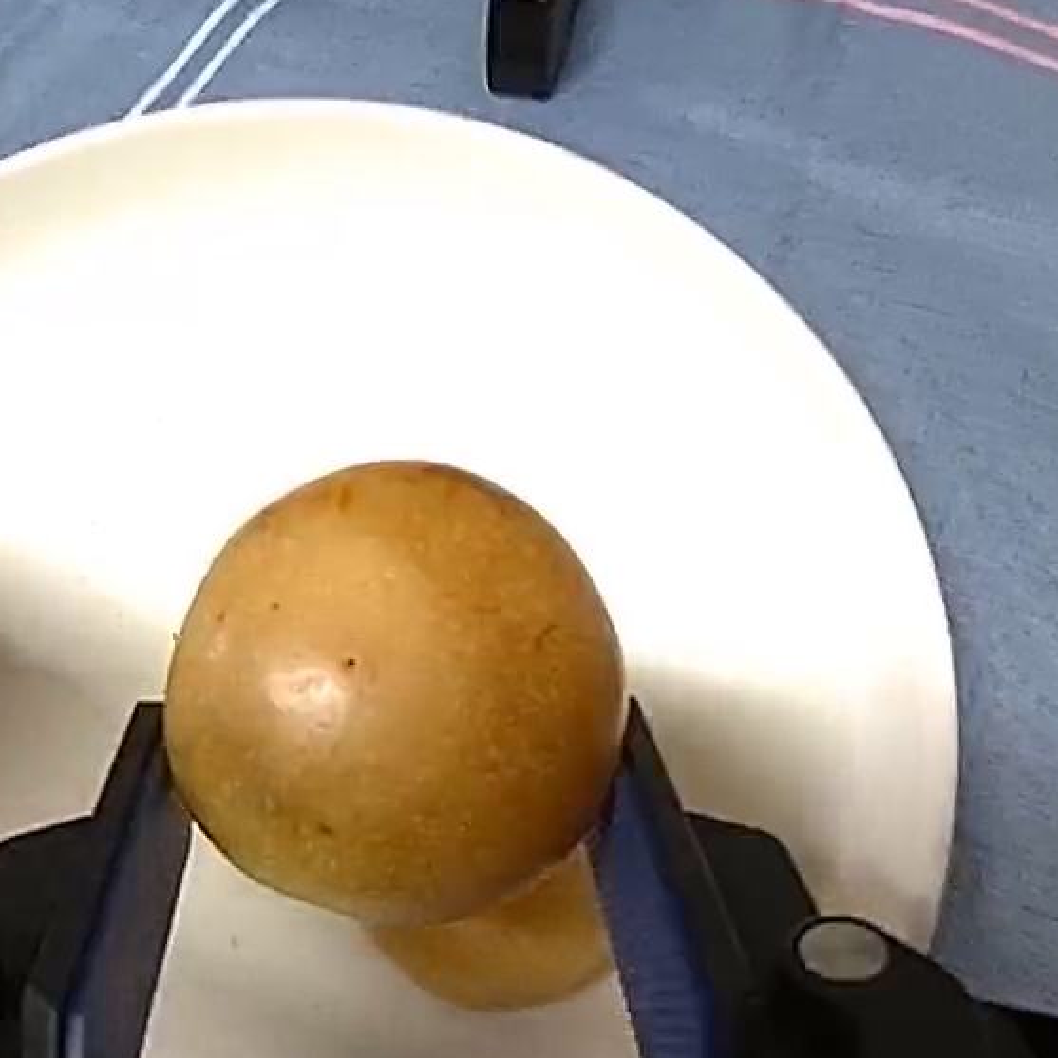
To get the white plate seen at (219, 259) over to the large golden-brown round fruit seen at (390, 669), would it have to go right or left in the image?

Right.

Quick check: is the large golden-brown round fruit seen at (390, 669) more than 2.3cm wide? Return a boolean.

True

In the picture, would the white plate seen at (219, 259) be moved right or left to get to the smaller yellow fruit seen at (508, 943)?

Right.

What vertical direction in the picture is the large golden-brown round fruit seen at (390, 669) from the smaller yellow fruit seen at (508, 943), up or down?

Up.

